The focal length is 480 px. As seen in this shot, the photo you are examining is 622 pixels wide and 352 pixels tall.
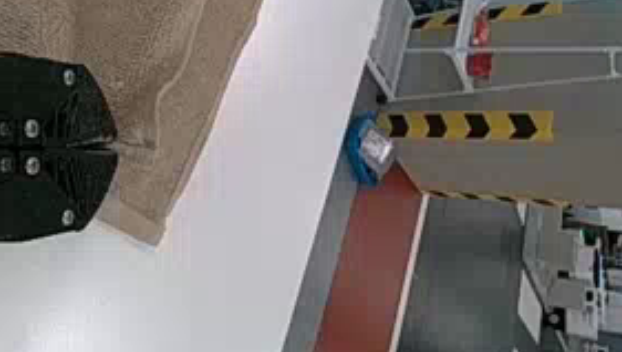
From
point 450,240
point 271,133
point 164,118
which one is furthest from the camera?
point 450,240

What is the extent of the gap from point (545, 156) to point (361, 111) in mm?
852

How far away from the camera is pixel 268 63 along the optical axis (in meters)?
0.433

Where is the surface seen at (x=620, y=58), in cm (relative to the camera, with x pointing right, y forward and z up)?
(127.6, 203.7, 48.8)

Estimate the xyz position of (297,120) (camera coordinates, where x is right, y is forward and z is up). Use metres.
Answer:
(-0.014, 0.475, 0.055)

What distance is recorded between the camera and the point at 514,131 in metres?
2.141

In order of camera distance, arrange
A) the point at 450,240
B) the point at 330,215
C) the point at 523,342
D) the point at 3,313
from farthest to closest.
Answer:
the point at 523,342, the point at 450,240, the point at 330,215, the point at 3,313

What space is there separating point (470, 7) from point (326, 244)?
1215 millimetres

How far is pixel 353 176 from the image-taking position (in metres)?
2.307

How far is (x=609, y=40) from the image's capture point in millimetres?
2093

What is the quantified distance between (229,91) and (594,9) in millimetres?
2351

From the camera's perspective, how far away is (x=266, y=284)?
45.0 cm

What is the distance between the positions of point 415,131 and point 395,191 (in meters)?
0.461

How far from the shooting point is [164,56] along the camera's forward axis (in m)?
0.285

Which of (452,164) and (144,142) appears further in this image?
(452,164)

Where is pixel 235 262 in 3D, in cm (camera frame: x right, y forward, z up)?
(-6.5, 41.1, -7.3)

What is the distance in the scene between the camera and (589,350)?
1102.8 cm

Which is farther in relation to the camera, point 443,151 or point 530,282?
point 530,282

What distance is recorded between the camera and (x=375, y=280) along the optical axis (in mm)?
2584

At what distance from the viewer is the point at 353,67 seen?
1.851 feet

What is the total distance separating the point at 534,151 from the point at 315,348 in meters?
1.311

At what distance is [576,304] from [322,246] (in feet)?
22.143

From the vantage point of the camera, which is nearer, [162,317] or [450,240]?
[162,317]
